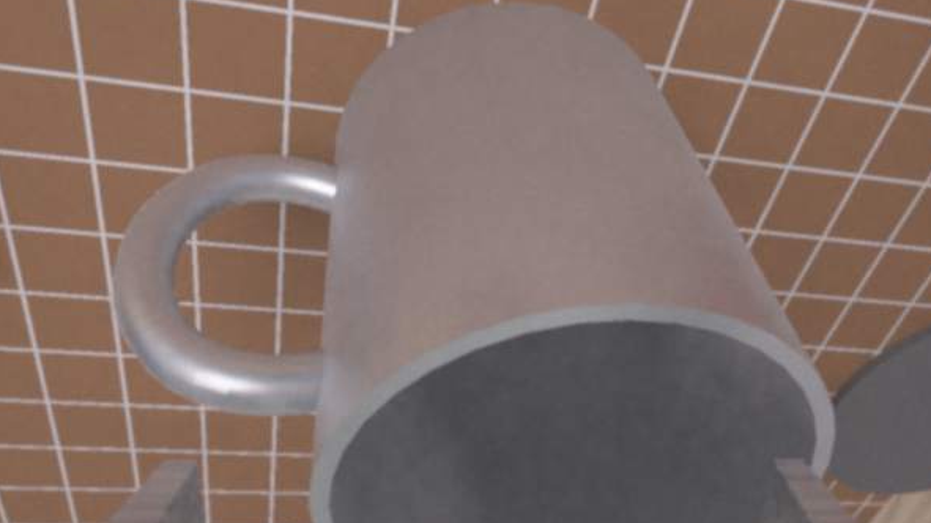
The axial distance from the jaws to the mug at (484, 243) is 1.7cm.
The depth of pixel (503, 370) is 20.8cm.
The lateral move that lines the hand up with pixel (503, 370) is 0.4cm to the right.
